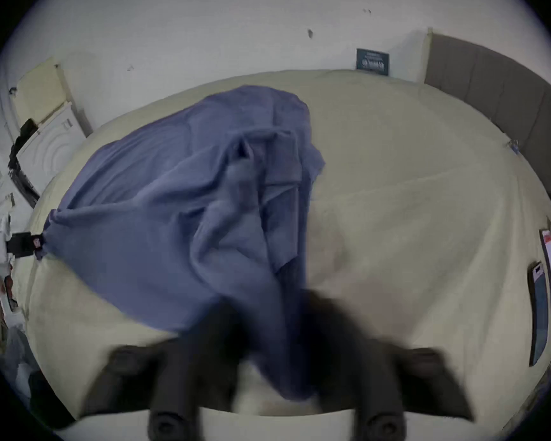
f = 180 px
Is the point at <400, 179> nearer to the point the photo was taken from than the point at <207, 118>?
Yes.
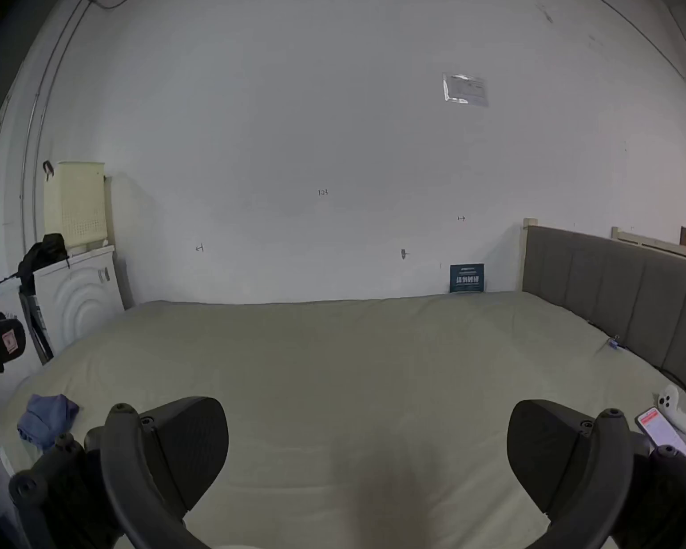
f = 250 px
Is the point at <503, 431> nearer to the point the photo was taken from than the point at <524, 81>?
Yes.
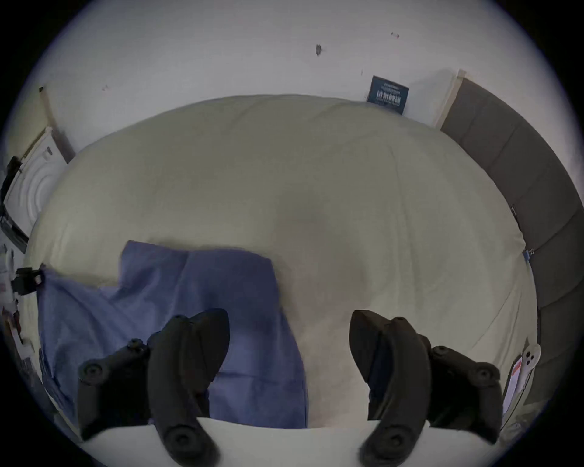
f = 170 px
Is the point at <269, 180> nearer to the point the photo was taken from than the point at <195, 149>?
Yes.
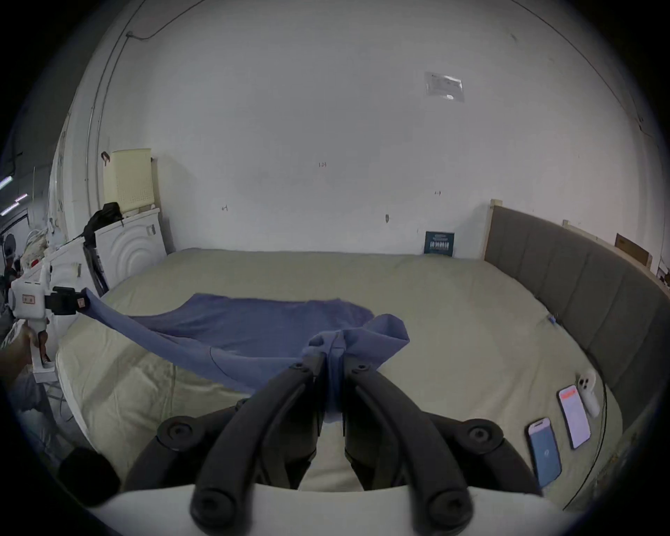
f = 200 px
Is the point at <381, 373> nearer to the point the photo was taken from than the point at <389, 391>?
No.
